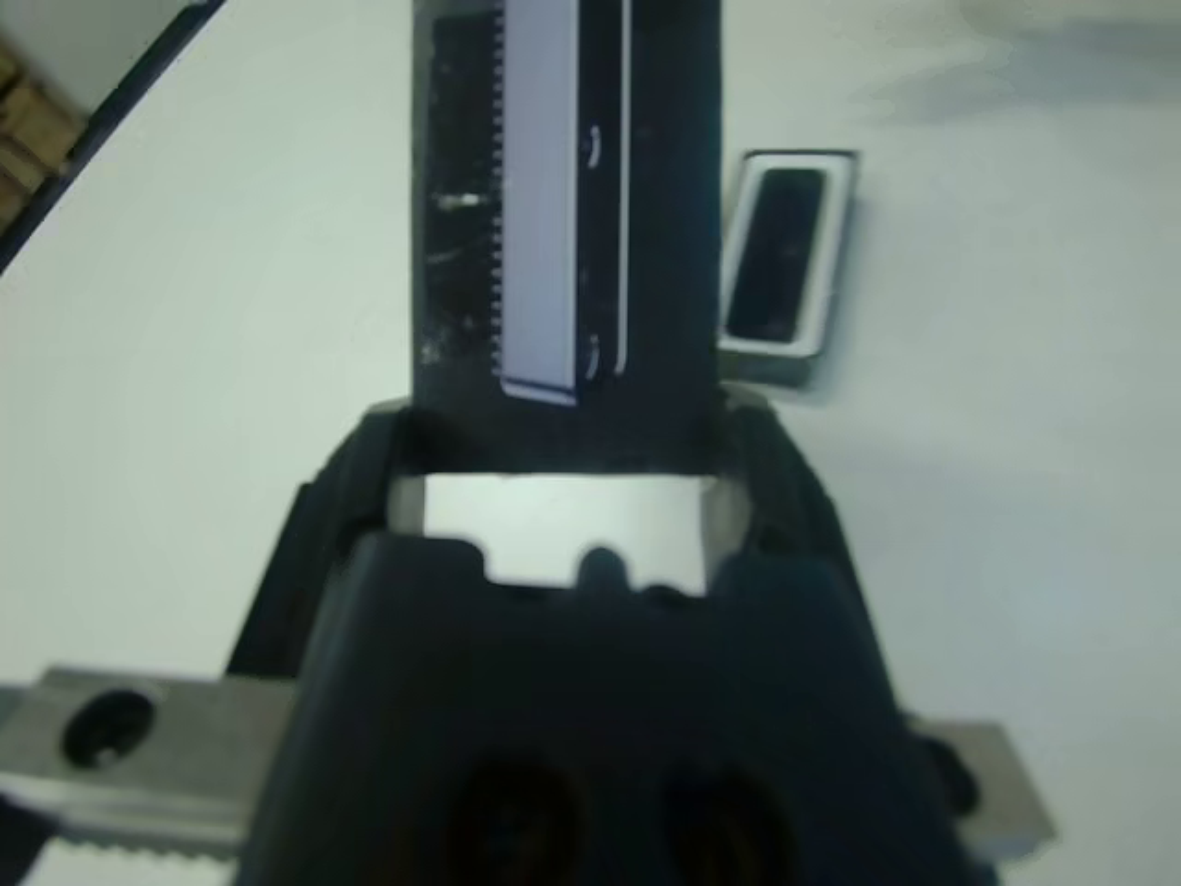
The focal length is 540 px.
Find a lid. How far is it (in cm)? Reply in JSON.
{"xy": [563, 203], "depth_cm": 9.5}
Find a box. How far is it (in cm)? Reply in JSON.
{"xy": [840, 222], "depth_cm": 22.4}
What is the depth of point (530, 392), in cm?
10.0
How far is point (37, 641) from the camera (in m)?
0.28
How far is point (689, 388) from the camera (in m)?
0.10
